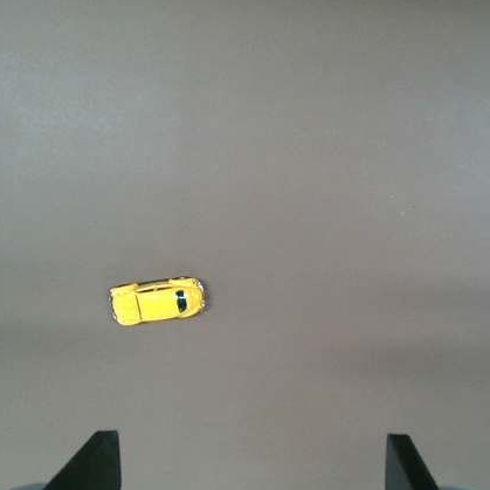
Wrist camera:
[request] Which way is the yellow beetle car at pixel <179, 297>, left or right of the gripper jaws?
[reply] left
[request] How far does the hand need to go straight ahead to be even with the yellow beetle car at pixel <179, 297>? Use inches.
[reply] 13.8 in
